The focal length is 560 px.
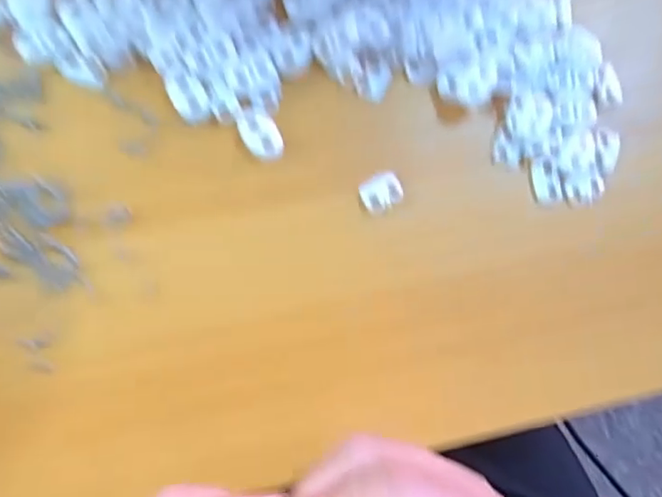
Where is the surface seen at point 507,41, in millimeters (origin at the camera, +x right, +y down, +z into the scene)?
(82, -96, 263)

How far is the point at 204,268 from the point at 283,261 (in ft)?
0.112

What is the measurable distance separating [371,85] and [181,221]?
0.349 feet

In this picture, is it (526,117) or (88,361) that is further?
(526,117)

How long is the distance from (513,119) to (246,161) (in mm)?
124

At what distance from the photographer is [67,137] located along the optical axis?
24.0 centimetres

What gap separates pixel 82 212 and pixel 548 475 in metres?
0.290

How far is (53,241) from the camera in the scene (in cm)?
23.1

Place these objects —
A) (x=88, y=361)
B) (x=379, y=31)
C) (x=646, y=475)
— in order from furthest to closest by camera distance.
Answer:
1. (x=646, y=475)
2. (x=379, y=31)
3. (x=88, y=361)

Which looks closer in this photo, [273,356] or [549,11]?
[273,356]

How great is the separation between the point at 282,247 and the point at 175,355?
6.4 centimetres

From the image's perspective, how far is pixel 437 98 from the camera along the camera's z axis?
0.261m

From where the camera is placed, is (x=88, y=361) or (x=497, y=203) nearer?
(x=88, y=361)

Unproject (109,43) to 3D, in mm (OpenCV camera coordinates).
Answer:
(-97, -89, 244)

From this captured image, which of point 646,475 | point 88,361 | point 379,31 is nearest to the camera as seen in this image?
point 88,361

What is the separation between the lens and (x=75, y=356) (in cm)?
22.9

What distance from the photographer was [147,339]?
0.230m

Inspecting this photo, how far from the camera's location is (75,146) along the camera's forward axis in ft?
0.787

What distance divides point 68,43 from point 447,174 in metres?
0.176

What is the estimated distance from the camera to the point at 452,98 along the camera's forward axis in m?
0.260

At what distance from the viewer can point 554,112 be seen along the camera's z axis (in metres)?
0.262

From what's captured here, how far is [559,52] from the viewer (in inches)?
10.54

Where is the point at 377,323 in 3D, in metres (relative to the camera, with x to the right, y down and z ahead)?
(0.020, 0.033, 0.245)
